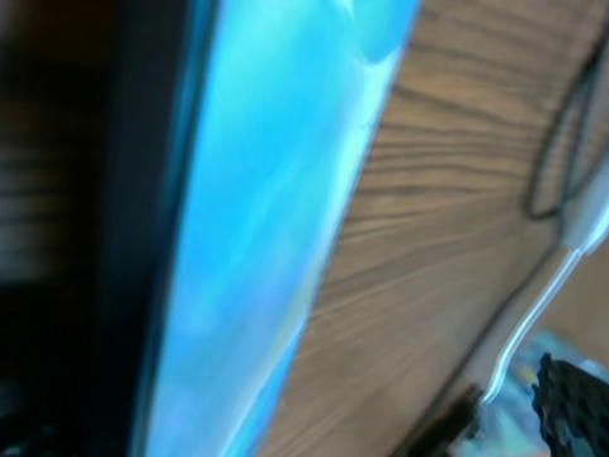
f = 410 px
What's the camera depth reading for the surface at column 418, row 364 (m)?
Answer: 0.278 metres
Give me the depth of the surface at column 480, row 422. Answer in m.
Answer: 0.532 metres
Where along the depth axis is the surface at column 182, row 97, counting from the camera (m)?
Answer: 0.065 metres
